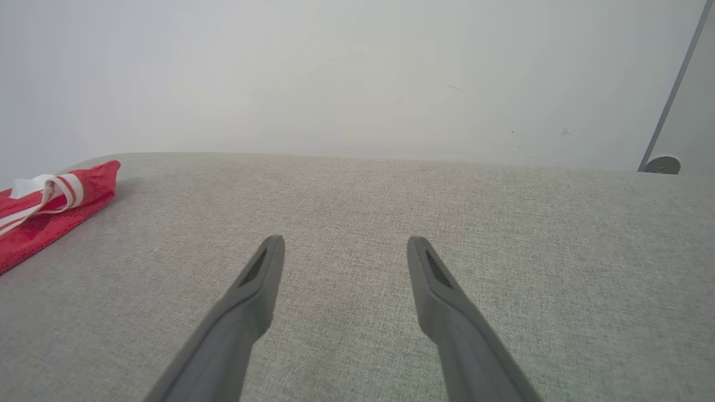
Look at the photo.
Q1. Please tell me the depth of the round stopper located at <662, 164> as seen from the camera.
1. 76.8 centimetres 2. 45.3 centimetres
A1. 2.

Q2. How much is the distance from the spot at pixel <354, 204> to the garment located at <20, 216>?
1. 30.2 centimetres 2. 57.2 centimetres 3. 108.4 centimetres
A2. 1.

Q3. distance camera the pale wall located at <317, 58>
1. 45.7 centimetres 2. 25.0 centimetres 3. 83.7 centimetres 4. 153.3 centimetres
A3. 1.

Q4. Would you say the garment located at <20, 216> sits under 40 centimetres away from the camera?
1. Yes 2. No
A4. 1.

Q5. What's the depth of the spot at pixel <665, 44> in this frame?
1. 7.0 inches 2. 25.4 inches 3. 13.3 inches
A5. 3.

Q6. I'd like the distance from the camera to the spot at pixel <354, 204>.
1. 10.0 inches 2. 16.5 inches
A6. 1.

